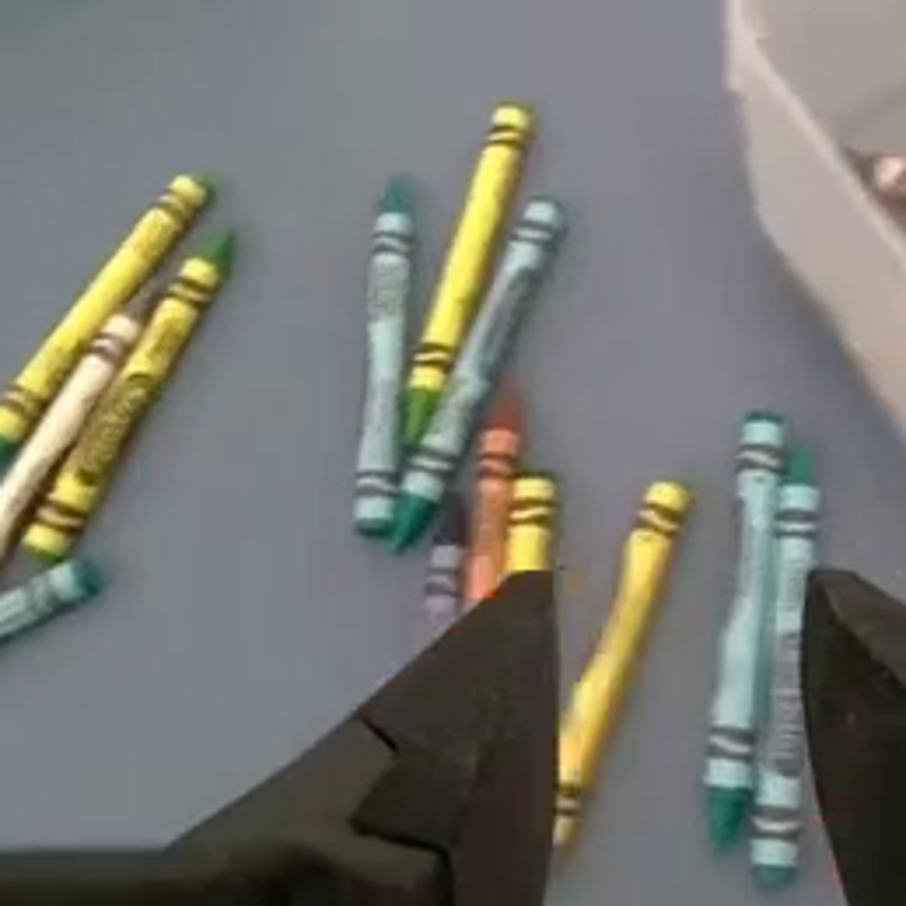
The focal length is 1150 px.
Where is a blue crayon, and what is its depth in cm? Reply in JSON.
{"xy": [536, 236], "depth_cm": 27.2}
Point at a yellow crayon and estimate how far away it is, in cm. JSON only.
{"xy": [187, 197], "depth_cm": 28.4}
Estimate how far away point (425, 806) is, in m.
0.06
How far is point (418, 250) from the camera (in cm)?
27.9
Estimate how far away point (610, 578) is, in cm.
24.6
